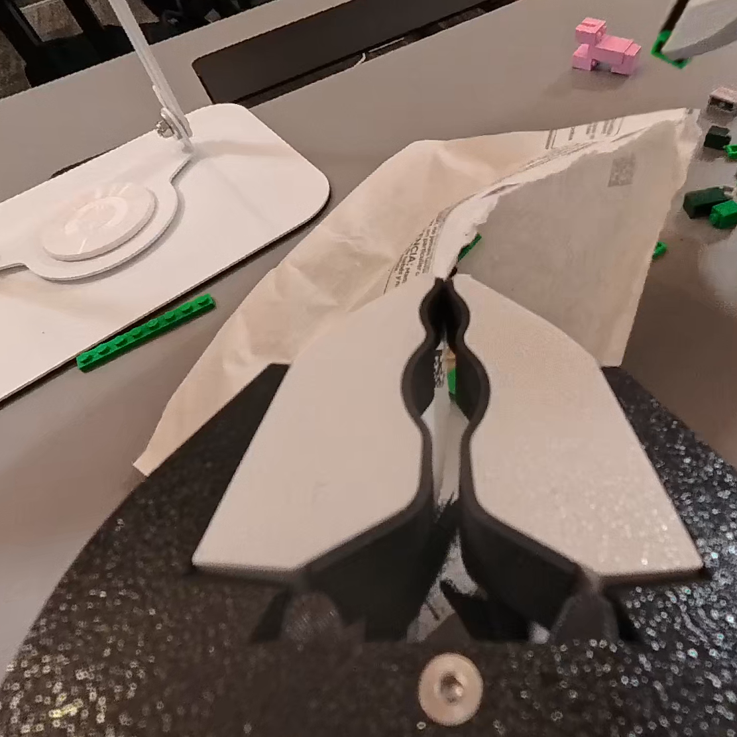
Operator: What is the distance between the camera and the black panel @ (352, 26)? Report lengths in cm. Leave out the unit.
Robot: 41.5
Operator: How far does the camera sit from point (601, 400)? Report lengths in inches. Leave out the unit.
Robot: 3.3
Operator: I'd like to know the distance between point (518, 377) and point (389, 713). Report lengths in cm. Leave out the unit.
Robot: 5.5
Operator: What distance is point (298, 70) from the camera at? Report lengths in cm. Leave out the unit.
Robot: 39.0
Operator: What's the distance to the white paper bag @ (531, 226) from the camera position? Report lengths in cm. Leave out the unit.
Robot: 14.4
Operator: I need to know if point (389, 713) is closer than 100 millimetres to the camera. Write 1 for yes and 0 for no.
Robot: 1
